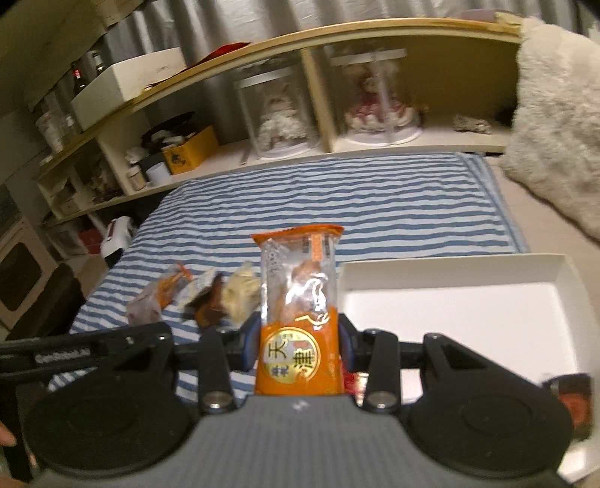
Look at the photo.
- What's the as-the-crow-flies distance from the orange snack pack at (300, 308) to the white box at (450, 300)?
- 0.274 m
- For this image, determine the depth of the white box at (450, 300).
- 0.313 m
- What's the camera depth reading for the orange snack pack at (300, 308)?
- 0.120 m
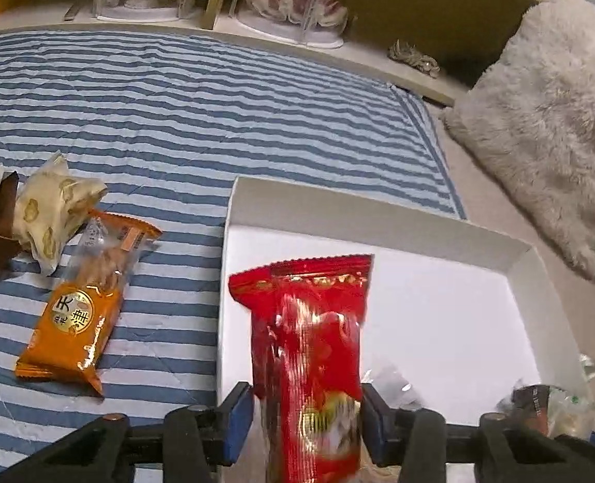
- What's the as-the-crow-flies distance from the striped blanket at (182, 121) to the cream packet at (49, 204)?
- 0.177 m
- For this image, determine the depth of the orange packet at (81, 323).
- 0.204 m
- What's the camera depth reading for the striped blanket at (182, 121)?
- 0.375 m
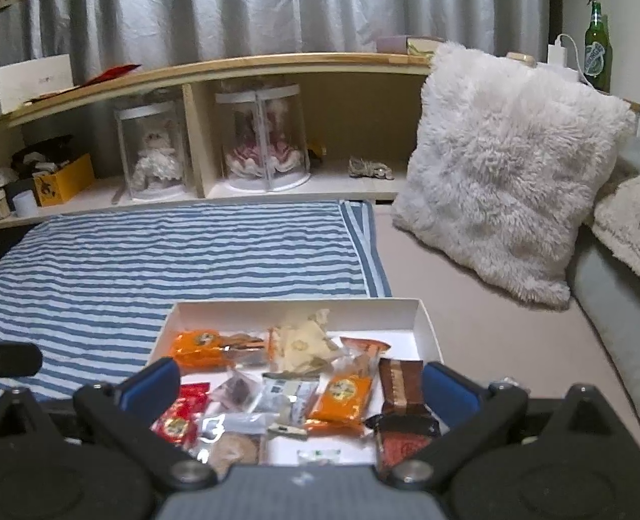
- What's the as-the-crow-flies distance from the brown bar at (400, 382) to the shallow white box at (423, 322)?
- 0.086 m
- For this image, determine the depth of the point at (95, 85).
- 0.615 m
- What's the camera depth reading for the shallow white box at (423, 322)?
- 0.448 m
